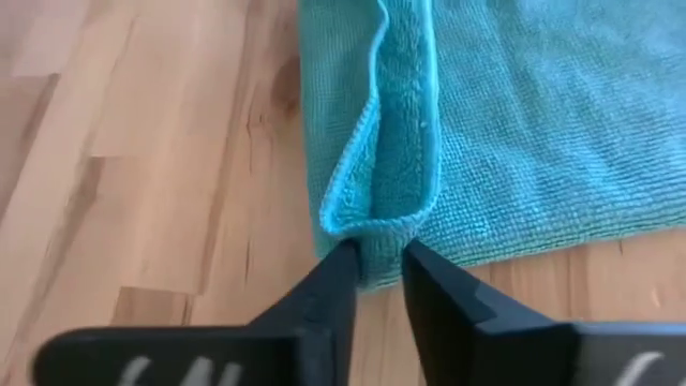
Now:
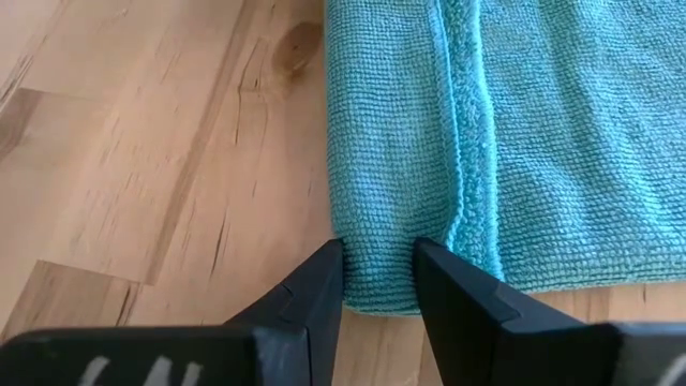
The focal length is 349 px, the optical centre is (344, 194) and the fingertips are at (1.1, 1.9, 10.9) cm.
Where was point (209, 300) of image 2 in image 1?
[246, 304]
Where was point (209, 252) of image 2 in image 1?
[241, 264]
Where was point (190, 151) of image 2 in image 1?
[217, 185]
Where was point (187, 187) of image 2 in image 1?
[218, 214]
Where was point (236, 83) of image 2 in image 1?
[245, 121]
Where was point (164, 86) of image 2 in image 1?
[191, 134]
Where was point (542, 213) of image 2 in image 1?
[498, 191]
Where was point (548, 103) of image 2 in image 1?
[500, 91]
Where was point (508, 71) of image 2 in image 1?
[461, 68]
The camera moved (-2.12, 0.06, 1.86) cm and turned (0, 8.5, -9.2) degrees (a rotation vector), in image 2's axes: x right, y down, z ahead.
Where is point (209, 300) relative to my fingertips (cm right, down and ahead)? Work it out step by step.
Match in image 1: (246, 304)
Lens distortion: small
Corrected for the turn = (246, 304) rotated by (0, -8.5, 9.2) degrees = (170, 288)
Parallax in x = 170 - 209 = -39 px
Pixels from centre = 170 - 344 = -174 px
Depth = (focal length * move right - pixels from centre * move ahead) / parallax = (349 * (-2.12) - (-174) * 1.86) / (-39) = (-739.88 - (-323.64)) / (-39) = -416.24 / (-39) = 10.7 cm
Right of the camera = (x - centre x) * depth / focal length = (209 - 344) * 10.7 / 349 = -4.1 cm
Down from the camera = (y - centre y) * depth / focal length = (300 - 194) * 10.7 / 349 = 3.2 cm
Offset = (right, down, depth) - fingertips = (-4.1, 3.2, 10.7) - (1.1, 1.9, 10.9) = (-5.2, 1.3, -0.2) cm
Between the fingers? no
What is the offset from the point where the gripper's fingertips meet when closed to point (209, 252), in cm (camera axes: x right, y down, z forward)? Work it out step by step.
Match in image 1: (241, 264)
Lens distortion: small
Corrected for the turn = (241, 264) rotated by (0, -8.5, 9.2) degrees = (171, 245)
Parallax in x = 171 - 209 = -38 px
Pixels from centre = 171 - 344 = -173 px
Depth = (focal length * move right - pixels from centre * move ahead) / parallax = (349 * (-2.12) - (-173) * 1.86) / (-38) = (-739.88 - (-321.78)) / (-38) = -418.1 / (-38) = 11.0 cm
Right of the camera = (x - centre x) * depth / focal length = (209 - 344) * 11.0 / 349 = -4.3 cm
Down from the camera = (y - centre y) * depth / focal length = (252 - 194) * 11.0 / 349 = 1.8 cm
Offset = (right, down, depth) - fingertips = (-4.3, 1.8, 11.0) - (1.1, 1.9, 10.9) = (-5.4, -0.1, 0.1) cm
Between the fingers? no
